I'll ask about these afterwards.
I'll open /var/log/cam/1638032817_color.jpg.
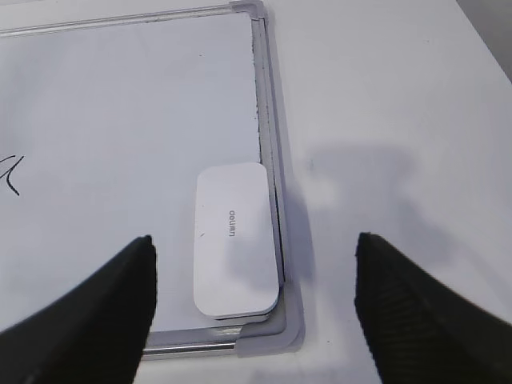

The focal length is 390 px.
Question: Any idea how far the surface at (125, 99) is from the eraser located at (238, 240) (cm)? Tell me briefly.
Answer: Roughly 24.7 centimetres.

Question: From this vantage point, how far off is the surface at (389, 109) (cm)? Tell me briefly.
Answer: 41.6 centimetres, roughly.

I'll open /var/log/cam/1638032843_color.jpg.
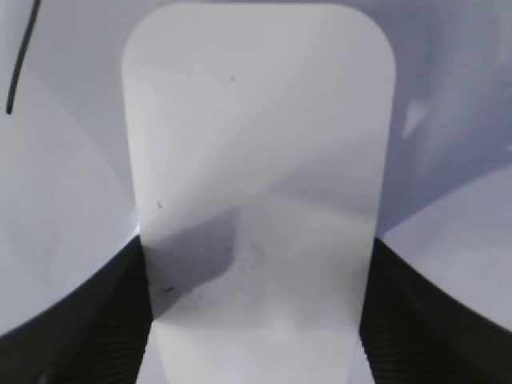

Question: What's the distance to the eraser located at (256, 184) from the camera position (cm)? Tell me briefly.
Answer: Approximately 9.7 centimetres.

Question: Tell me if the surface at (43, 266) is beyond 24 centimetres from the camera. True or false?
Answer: false

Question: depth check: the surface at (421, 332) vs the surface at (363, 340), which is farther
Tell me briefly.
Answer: The surface at (363, 340) is deeper.

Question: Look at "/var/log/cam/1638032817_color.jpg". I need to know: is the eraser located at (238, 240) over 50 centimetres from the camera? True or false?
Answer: false

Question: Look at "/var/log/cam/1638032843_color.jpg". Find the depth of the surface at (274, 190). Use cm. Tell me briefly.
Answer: The depth is 9.7 centimetres.

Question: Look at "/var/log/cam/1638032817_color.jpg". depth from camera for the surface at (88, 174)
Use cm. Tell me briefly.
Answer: Estimated at 38.8 centimetres.

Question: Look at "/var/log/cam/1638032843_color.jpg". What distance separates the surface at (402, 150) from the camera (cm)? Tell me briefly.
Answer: The depth is 12.9 centimetres.

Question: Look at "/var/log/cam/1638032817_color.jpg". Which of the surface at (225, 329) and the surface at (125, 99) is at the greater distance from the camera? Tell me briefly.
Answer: The surface at (125, 99).

